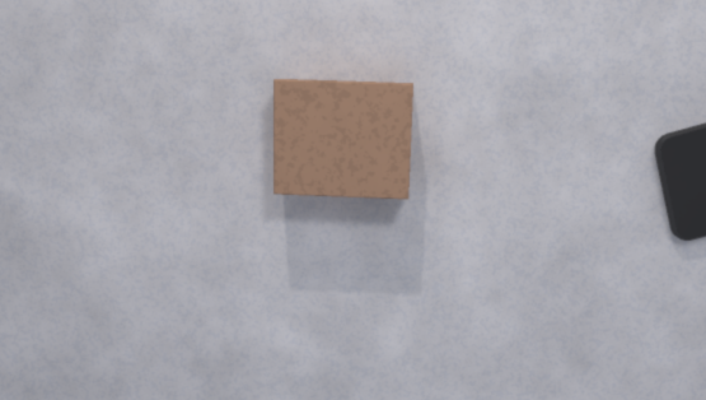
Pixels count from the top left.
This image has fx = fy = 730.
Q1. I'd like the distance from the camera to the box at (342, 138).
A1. 43.0 cm.

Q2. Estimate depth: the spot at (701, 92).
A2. 44.4 cm.

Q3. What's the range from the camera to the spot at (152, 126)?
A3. 47.2 cm.

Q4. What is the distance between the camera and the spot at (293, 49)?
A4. 45.7 cm.

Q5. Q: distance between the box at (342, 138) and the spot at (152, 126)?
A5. 12.9 cm.

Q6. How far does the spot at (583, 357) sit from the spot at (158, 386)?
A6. 28.8 cm.

